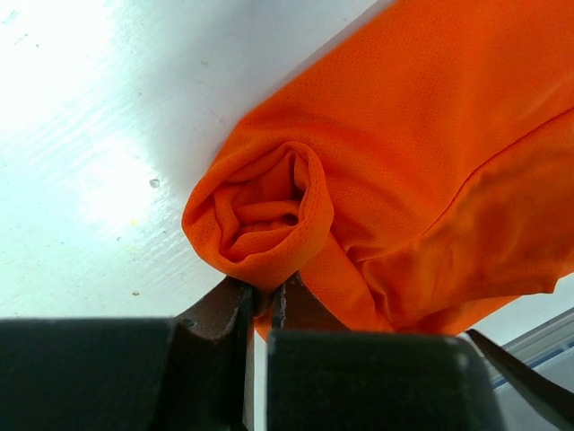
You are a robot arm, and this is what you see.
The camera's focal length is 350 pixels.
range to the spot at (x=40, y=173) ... 12.7 cm
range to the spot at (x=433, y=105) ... 14.3 cm
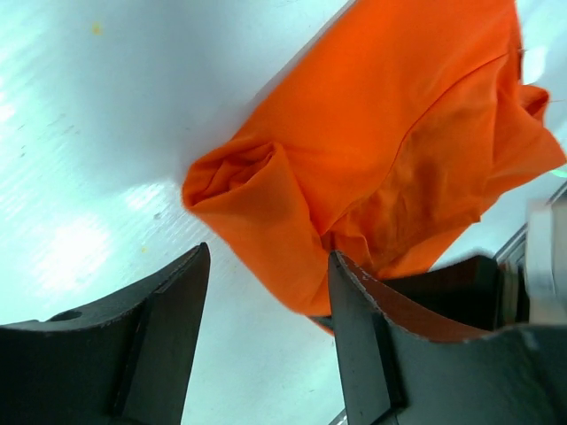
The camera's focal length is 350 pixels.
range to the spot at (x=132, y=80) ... 15.5 cm
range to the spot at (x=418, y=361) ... 5.3 cm
